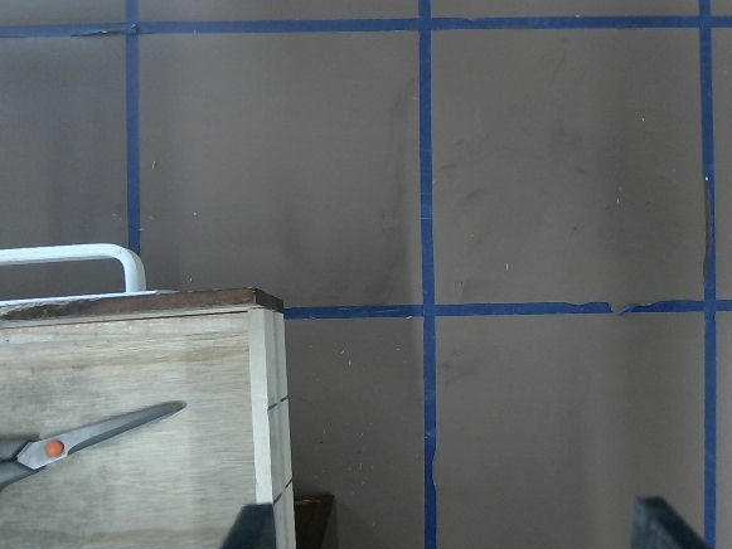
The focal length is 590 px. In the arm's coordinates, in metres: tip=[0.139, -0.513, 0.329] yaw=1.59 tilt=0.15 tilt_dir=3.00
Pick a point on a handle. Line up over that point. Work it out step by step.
Handle: pixel (82, 251)
Where the gripper would land: (414, 391)
Gap right in the picture ≈ -0.247 m
Gap up in the picture ≈ 0.116 m
Picture right, in the arm's axes = (cos(yaw), sin(yaw)) = (cos(1.59), sin(1.59)) = (-0.019, 1.000)
Picture up, in the arm's axes = (-sin(yaw), cos(yaw)) = (-1.000, -0.019)
Move = gap right * picture right + gap up * picture up = -0.247 * (-0.019, 1.000) + 0.116 * (-1.000, -0.019) = (-0.111, -0.249) m
New position = tip + move = (0.139, -0.513) + (-0.111, -0.249) = (0.028, -0.762) m
Distance to move = sqrt((-0.111)^2 + (-0.249)^2) = 0.273 m
Already lined up (within 0.02 m)? 0.273 >= 0.02, so no
